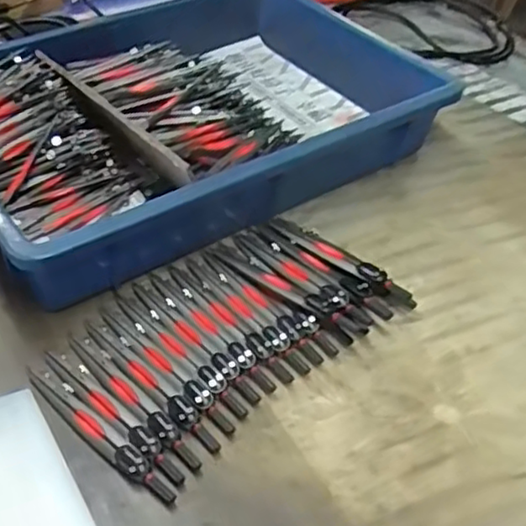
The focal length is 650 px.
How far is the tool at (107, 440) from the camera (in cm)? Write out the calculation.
Opposite edges: (27, 370), (174, 502)
Physical size parallel to the image plane ≈ 12.0 cm
Apparent size = √((174 − 27)² + (502 − 370)²) = 198 px
Distance = focal length × physical size / apparent size = 650 × 12.0 / 198 = 39.4 cm
